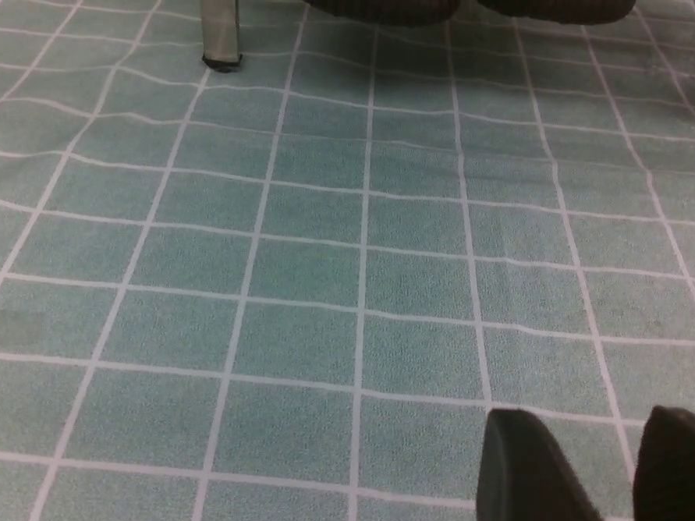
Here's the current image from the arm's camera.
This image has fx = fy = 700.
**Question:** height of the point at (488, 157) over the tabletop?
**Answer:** Around 0.000 m.

